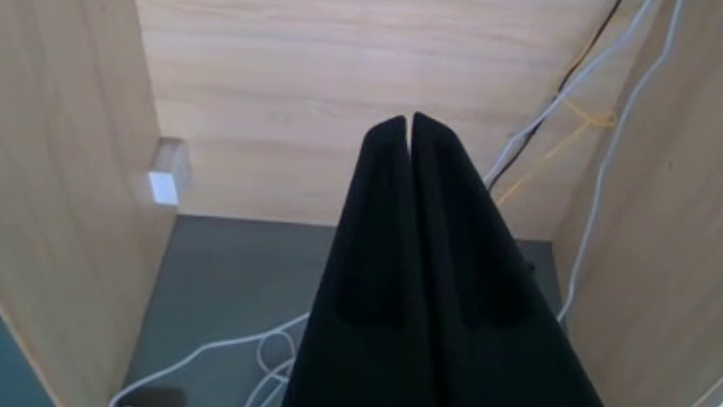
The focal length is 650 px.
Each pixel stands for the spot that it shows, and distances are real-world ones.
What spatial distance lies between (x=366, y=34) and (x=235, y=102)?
0.251 metres

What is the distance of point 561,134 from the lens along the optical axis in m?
1.083

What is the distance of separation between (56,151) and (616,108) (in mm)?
793

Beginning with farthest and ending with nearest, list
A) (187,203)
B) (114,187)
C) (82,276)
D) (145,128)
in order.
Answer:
(187,203) > (145,128) > (114,187) > (82,276)

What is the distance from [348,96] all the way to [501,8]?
273mm

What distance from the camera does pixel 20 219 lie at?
687mm

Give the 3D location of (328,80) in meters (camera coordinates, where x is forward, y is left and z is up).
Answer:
(1.028, 0.051, 0.192)

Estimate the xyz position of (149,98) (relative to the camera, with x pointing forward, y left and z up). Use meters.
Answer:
(1.041, 0.334, 0.166)

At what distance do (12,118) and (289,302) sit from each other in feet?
2.080

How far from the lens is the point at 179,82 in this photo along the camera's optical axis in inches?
40.82

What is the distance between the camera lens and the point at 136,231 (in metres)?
1.048

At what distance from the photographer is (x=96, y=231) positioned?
0.887 m

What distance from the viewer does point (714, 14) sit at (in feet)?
2.535

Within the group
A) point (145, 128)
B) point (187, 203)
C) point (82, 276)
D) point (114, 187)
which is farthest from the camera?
point (187, 203)

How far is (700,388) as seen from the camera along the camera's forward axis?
78.7cm

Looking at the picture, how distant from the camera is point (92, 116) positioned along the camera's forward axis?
32.61 inches

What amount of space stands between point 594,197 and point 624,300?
0.181 m

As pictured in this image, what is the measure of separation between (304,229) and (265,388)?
1.023 feet

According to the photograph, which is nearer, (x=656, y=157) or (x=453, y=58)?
(x=656, y=157)

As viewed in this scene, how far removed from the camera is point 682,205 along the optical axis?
2.721 ft

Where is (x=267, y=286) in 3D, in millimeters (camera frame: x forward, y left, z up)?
(1194, 168, -149)

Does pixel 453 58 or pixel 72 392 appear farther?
pixel 453 58

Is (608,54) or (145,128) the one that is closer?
(608,54)
